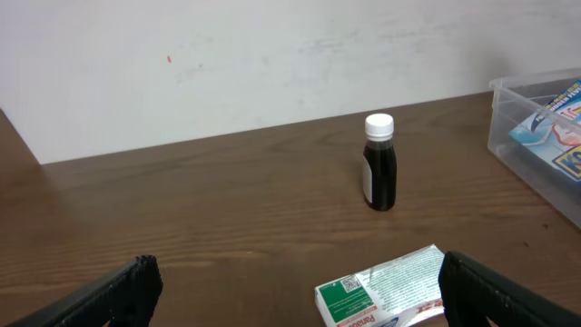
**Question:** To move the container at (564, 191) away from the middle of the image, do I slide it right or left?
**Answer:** Right

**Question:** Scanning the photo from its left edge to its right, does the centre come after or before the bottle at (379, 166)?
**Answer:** Before

